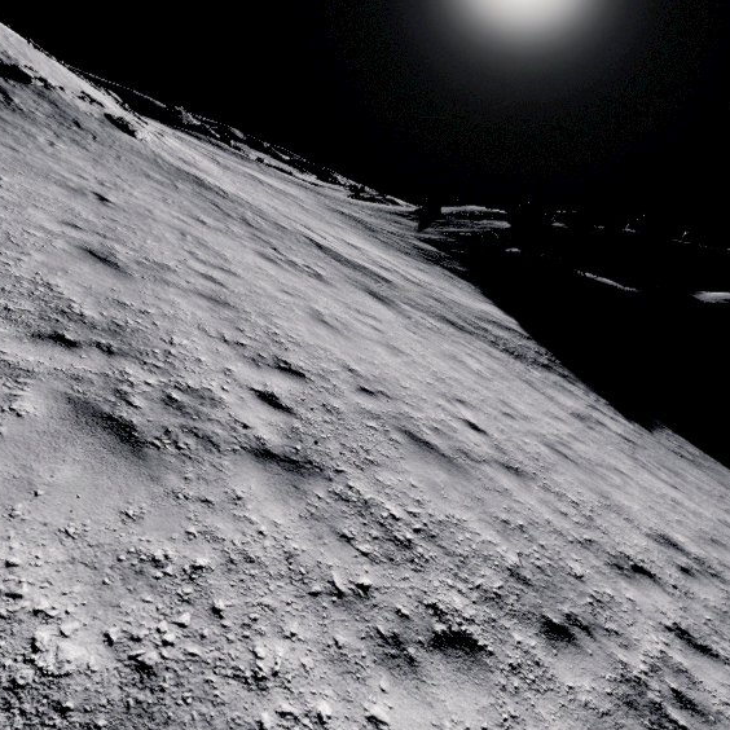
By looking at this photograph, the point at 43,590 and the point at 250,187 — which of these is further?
the point at 250,187

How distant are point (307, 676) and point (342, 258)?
58.8 ft

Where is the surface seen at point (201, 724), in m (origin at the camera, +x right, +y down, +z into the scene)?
(-0.86, 1.88, 2.17)

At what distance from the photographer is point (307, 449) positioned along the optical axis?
4.75m

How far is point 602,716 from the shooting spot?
334 centimetres

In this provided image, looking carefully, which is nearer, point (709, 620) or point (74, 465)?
point (74, 465)

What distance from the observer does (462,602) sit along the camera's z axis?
3.76 meters

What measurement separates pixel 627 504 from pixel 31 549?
9.04m

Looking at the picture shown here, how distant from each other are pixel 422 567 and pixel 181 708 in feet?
7.56

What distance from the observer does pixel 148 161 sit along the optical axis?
55.8ft

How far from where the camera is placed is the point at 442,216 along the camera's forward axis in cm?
5832

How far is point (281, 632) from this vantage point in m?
2.79

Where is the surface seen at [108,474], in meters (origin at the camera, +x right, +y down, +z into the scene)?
(-2.00, 0.85, 3.28)

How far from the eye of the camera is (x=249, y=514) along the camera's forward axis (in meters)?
3.56

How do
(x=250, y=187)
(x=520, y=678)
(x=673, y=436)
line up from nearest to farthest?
(x=520, y=678) → (x=673, y=436) → (x=250, y=187)

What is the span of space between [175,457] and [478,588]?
10.3ft

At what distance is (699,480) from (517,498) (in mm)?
10053

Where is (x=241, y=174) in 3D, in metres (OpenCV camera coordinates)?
(-9.08, -14.09, 31.04)

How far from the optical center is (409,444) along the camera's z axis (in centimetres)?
599

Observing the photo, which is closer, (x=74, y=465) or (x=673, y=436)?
(x=74, y=465)

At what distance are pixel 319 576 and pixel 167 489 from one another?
1414 mm

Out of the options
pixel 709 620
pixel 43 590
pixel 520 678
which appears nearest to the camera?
pixel 43 590

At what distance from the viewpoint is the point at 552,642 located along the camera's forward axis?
3.82 metres
